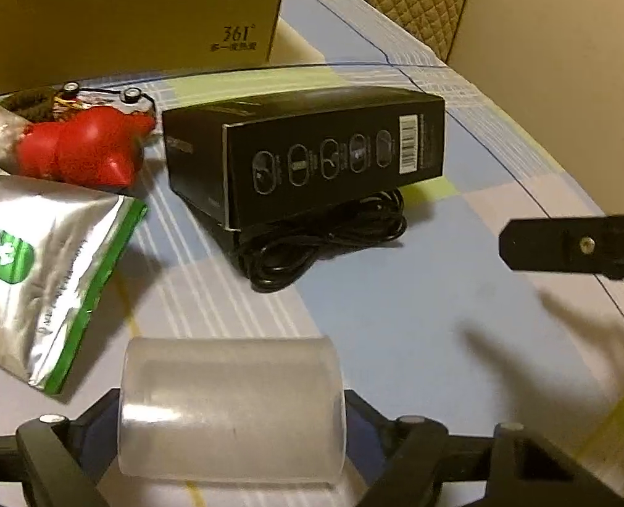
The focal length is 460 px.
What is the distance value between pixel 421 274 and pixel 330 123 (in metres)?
0.096

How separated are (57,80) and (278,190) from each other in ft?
0.666

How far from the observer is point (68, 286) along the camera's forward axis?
149 millimetres

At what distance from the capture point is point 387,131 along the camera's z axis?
206 mm

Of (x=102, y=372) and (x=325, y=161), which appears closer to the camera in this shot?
(x=102, y=372)

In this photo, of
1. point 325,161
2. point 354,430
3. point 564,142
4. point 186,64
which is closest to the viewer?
point 354,430

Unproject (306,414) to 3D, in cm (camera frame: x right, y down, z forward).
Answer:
(-0.1, 4.6, 12.7)

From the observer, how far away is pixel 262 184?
176 millimetres

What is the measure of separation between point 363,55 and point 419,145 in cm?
22.7

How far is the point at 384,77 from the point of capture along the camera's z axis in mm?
386

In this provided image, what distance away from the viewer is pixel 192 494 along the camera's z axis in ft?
0.456

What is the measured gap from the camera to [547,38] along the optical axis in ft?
2.449

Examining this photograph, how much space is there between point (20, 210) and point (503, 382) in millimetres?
229

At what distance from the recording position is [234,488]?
0.475 ft

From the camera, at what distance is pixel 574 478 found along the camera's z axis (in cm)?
6.9

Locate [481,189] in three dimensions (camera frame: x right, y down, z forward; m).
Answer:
(0.121, -0.046, 0.309)

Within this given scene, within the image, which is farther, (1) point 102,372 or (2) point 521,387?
(2) point 521,387

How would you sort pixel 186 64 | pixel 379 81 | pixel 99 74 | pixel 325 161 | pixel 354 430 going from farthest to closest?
1. pixel 379 81
2. pixel 186 64
3. pixel 99 74
4. pixel 325 161
5. pixel 354 430

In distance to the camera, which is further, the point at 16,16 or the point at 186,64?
the point at 186,64

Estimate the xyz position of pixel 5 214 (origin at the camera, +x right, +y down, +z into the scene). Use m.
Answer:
(-0.116, -0.017, 0.148)

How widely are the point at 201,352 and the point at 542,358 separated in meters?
0.185

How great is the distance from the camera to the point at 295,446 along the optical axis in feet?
0.407

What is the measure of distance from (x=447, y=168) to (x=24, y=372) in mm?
284
